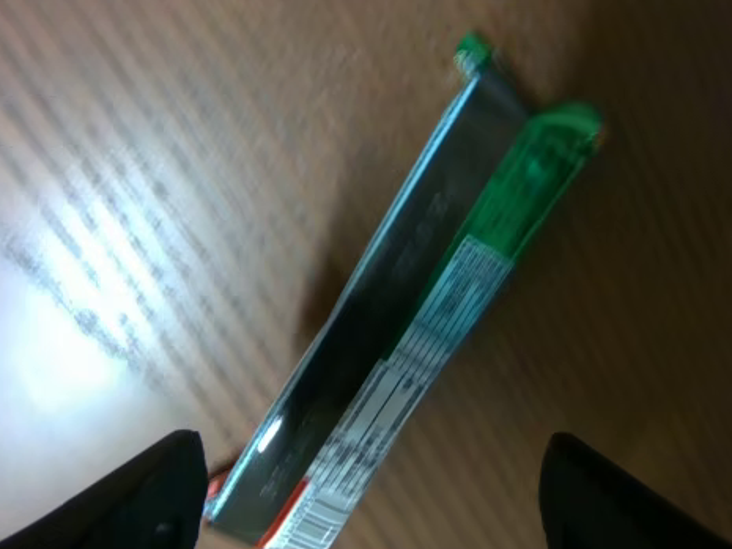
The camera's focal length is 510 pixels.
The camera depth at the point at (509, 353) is 5.3 inches.
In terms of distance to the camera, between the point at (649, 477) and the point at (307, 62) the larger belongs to the point at (649, 477).
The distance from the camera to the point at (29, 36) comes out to 4.4 inches.
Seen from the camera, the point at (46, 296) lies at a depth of 4.9 inches.
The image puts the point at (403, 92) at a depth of 4.7 inches.
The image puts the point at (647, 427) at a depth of 5.7 inches.
